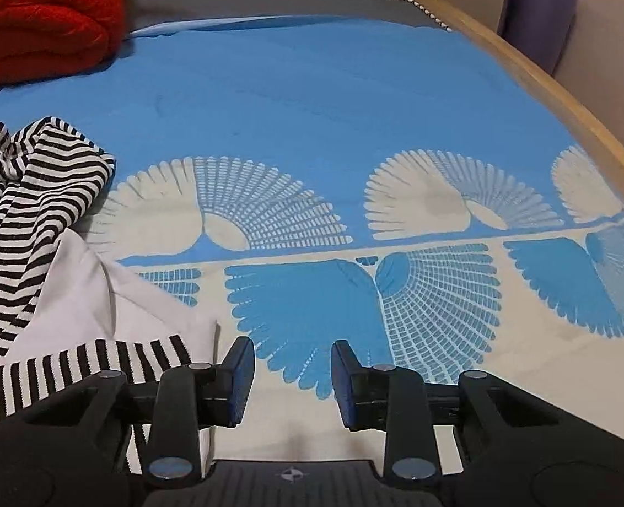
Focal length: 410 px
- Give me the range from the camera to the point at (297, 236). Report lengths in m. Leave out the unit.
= 0.392
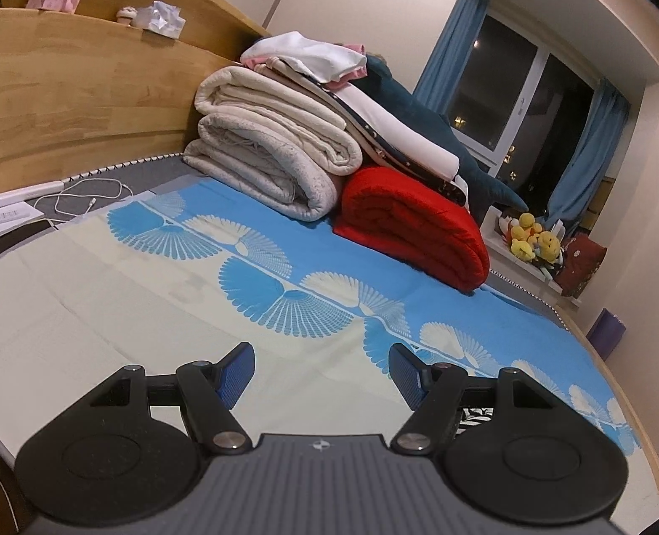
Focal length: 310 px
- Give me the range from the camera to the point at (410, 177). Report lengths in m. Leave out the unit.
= 0.978
